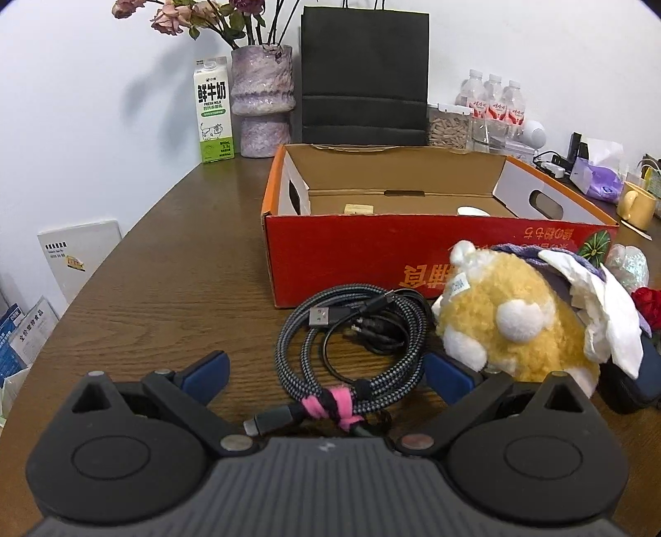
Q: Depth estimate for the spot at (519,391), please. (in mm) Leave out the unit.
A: 82
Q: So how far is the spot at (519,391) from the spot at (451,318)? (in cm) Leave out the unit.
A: 5.0
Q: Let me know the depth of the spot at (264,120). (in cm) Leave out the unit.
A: 55.7
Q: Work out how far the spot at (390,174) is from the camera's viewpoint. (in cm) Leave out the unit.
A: 39.0
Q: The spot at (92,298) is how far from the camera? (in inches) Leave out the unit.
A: 8.9
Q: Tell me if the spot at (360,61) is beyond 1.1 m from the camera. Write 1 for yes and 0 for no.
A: 0
